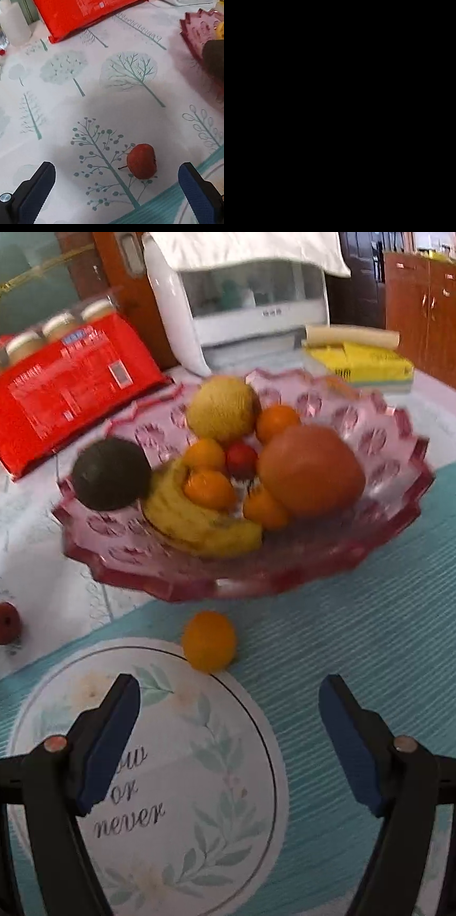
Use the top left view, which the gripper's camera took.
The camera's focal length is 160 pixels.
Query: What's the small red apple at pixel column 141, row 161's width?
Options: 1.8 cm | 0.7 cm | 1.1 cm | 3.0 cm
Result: 3.0 cm
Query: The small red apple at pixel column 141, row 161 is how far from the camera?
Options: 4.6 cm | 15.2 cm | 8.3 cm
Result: 15.2 cm
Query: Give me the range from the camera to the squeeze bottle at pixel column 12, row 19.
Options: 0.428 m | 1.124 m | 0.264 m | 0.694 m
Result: 0.264 m
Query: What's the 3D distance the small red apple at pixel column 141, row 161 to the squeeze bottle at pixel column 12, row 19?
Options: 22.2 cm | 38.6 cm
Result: 38.6 cm
